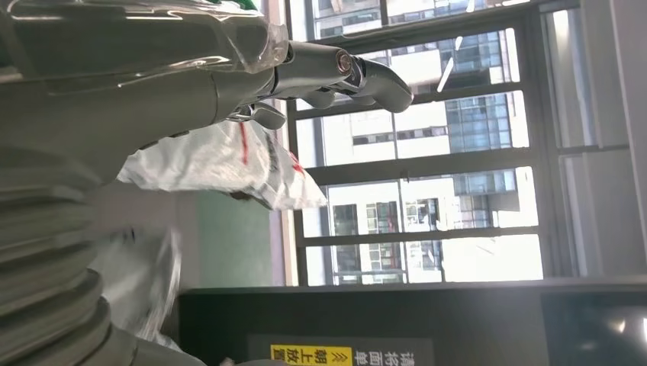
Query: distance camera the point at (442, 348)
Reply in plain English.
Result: About 33 cm.
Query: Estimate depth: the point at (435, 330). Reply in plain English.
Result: Approximately 33 cm.
